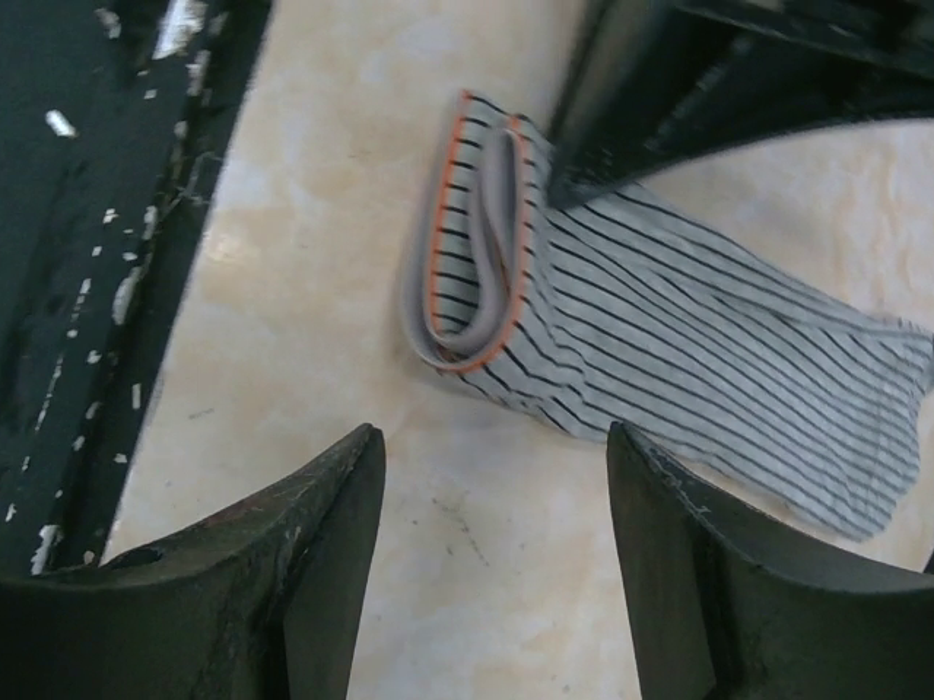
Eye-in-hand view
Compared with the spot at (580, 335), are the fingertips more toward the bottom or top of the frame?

Bottom

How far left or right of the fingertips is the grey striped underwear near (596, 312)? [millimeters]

Right by 32 mm

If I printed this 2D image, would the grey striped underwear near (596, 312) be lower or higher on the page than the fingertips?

Higher

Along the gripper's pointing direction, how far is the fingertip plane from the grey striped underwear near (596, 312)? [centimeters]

6.6 cm

